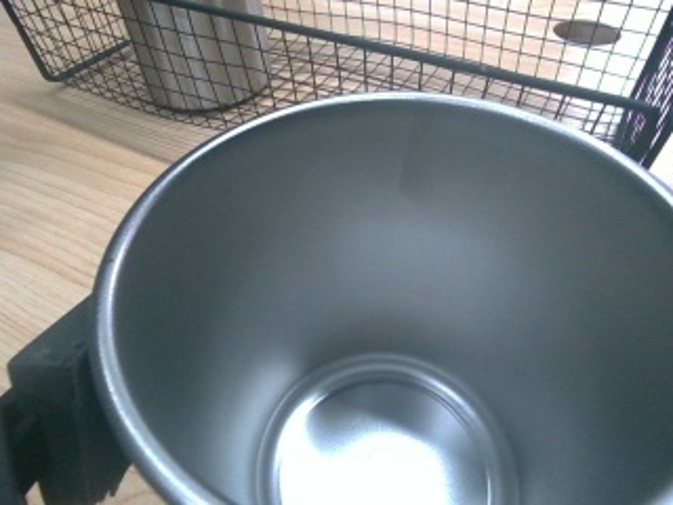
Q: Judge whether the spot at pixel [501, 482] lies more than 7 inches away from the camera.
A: nope
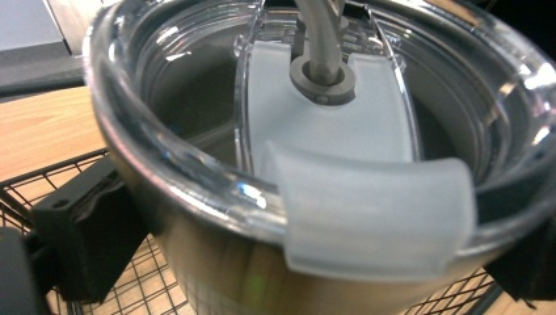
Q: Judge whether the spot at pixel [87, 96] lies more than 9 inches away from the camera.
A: yep
